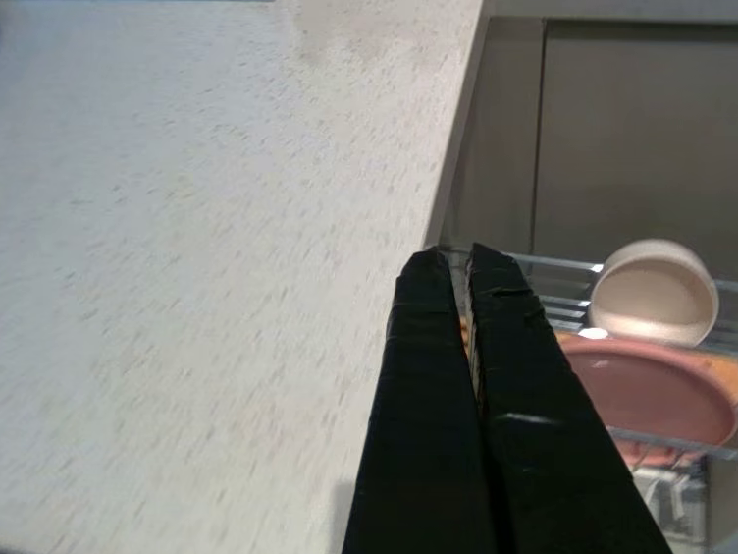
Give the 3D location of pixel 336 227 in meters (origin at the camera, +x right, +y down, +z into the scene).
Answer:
(-0.018, -0.026, 0.348)

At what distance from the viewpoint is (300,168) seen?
0.376 metres

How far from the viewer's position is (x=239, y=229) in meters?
0.356

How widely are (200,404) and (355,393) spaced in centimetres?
7.5

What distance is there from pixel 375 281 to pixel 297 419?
3.13 inches

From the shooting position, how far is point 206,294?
0.335 meters

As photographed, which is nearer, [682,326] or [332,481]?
[332,481]

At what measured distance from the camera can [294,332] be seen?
1.035ft

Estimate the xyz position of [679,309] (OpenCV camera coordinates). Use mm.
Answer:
(293, 31, 588)

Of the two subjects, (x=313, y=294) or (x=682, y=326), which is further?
(x=682, y=326)

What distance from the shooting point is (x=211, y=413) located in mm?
303

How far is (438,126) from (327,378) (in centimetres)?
16.9

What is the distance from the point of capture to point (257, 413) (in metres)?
0.298

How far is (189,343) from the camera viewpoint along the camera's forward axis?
1.058 ft

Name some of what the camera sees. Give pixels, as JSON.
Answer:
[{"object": "plate", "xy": [652, 389]}]

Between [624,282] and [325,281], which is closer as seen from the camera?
[325,281]

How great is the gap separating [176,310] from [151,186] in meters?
0.092

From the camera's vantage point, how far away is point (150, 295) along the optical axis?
34.1cm
